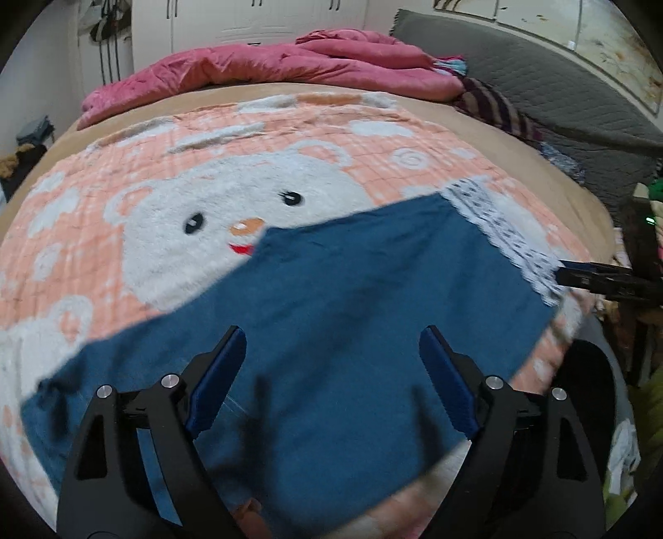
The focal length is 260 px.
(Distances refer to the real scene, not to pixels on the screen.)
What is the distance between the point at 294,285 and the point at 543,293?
273 mm

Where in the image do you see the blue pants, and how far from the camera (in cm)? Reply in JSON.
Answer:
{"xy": [332, 315], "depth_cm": 18.6}

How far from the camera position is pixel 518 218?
32.4cm

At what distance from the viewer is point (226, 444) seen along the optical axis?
115 millimetres

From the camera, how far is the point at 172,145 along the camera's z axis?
0.352 m

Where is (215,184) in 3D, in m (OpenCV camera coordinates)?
(-0.146, -0.103, 0.289)

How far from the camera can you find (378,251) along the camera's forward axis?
23.3 centimetres

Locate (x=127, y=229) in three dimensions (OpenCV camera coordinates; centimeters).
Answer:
(-23.1, -4.1, 22.1)

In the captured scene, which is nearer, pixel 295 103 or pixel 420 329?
pixel 420 329

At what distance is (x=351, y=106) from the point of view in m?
0.491

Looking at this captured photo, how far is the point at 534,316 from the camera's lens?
0.199m

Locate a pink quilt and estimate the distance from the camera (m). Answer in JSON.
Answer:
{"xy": [265, 71], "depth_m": 0.696}

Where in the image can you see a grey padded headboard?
(551, 91)

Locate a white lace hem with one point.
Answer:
(506, 241)

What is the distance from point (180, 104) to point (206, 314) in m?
0.738

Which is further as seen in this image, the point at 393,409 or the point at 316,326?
the point at 316,326

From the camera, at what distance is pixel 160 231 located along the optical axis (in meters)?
0.228

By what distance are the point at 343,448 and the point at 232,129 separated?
470 mm

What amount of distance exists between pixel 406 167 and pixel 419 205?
0.116m

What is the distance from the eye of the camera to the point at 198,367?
78 mm

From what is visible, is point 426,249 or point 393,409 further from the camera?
point 426,249
